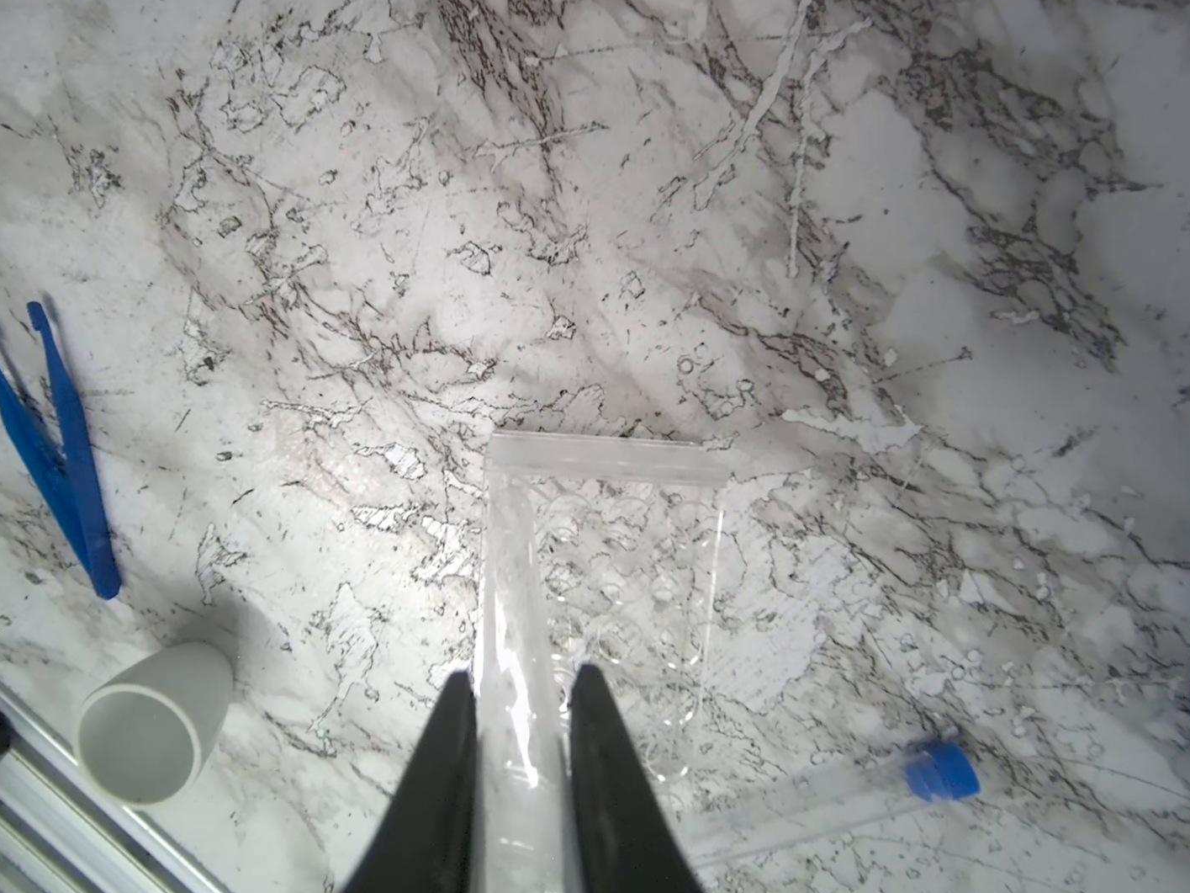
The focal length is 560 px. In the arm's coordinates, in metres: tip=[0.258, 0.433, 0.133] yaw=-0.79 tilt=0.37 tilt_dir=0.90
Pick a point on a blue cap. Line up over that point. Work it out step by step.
Blue cap: at (943, 777)
Spot straight below the gripper: (507, 706)
Error right in the image: about 0.154 m
Error up in the image: about -0.093 m
Image right, in the arm's axes = (cos(yaw), sin(yaw)) = (cos(-0.79), sin(-0.79)) = (0.704, -0.710)
Image up, in the arm's axes = (-sin(yaw), cos(yaw)) = (0.710, 0.704)
Move = error right * image right + error up * image up = 0.154 * (0.704, -0.710) + (-0.093) * (0.710, 0.704) = (0.042, -0.175) m
Target = tip + move = (0.258, 0.433) + (0.042, -0.175) = (0.300, 0.258) m
Length of the move = sqrt(0.042^2 + (-0.175)^2) = 0.180 m
Lined up before moving (within 0.02 m)? 0.180 >= 0.02, so no
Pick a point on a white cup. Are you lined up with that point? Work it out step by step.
White cup: at (152, 717)
Spot straight below the gripper: (507, 706)
Error right in the image: about -0.136 m
Error up in the image: about -0.075 m
Image right, in the arm's axes = (cos(yaw), sin(yaw)) = (cos(-0.79), sin(-0.79)) = (0.704, -0.710)
Image up, in the arm's axes = (-sin(yaw), cos(yaw)) = (0.710, 0.704)
Move = error right * image right + error up * image up = -0.136 * (0.704, -0.710) + (-0.075) * (0.710, 0.704) = (-0.149, 0.044) m
Target = tip + move = (0.258, 0.433) + (-0.149, 0.044) = (0.109, 0.477) m
Length of the move = sqrt((-0.149)^2 + 0.044^2) = 0.155 m
Lined up (within 0.02 m)? 0.155 >= 0.02, so no
